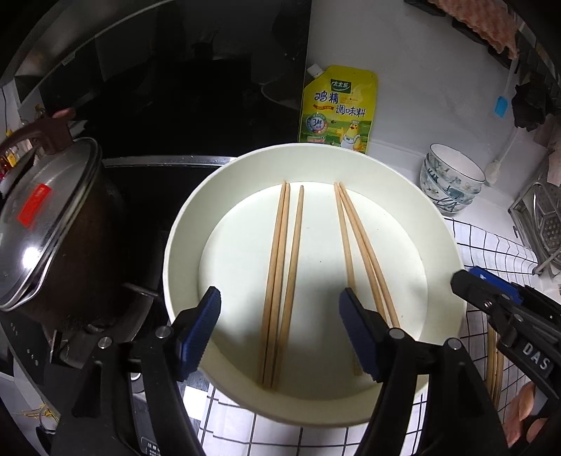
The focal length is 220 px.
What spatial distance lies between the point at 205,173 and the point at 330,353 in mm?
315

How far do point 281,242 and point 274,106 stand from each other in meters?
0.189

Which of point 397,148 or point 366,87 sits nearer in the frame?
point 366,87

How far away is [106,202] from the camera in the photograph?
13.9 centimetres

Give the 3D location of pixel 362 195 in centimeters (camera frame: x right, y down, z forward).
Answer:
(11.5, -5.5, 28.3)

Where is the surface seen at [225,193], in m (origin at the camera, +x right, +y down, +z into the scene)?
(-0.062, -0.048, 0.235)

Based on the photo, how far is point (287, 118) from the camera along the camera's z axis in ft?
0.903

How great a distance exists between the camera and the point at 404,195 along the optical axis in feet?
0.784

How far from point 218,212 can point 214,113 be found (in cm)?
16.4

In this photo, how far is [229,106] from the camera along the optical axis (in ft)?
0.870

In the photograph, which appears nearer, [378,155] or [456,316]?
[456,316]

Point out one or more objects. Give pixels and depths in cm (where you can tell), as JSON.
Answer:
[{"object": "glass lid", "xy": [46, 225]}, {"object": "metal rack", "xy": [540, 225]}, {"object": "yellow seasoning pouch", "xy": [337, 112], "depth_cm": 30.8}, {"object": "white round bowl", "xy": [182, 225], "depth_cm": 18.1}]

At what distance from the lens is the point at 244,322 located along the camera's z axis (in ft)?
0.609

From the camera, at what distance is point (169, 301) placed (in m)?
0.135

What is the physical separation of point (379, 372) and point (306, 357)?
0.124 metres

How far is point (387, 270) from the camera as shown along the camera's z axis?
0.729 feet

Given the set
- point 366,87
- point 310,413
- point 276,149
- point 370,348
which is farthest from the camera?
point 366,87

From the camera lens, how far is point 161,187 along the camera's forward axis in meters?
0.311
